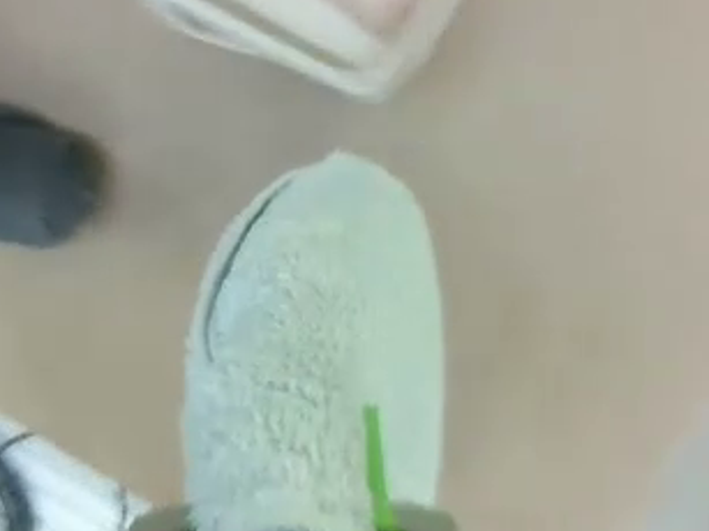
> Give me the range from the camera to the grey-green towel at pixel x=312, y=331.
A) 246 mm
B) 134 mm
B
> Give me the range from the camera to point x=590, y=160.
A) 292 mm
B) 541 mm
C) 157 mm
B
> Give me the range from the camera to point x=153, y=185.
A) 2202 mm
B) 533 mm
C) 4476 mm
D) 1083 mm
B
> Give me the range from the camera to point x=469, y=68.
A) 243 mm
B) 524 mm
B
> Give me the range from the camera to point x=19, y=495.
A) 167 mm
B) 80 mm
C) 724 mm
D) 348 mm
C
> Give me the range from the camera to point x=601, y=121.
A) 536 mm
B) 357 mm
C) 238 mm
A
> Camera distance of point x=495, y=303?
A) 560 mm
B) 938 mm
A
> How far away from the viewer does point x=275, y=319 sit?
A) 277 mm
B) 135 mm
B
